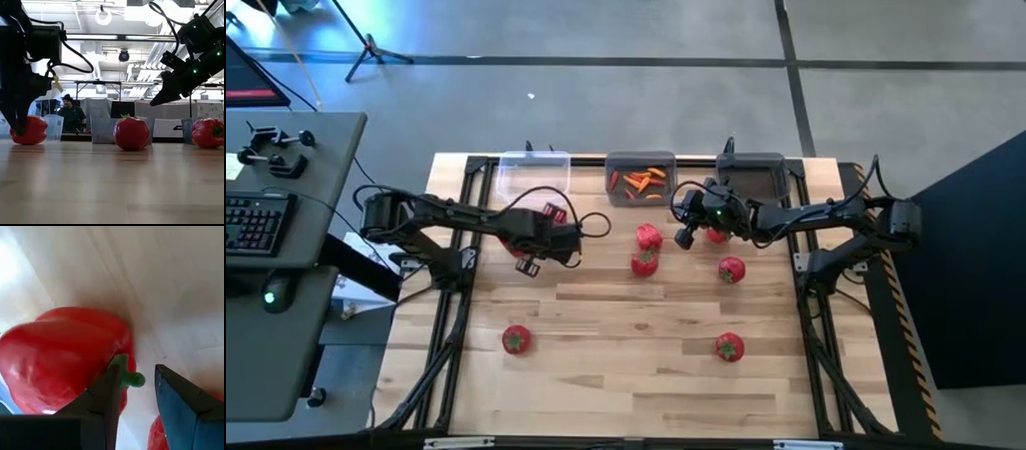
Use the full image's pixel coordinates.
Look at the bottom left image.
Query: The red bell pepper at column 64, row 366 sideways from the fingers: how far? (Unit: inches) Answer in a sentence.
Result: Centering the tool tip on the red bell pepper at column 64, row 366 calls for a sideways translation of 1.5 in to the left.
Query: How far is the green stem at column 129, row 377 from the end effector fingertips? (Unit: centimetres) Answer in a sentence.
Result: The distance separating the green stem at column 129, row 377 from the fingertips is 0.6 cm.
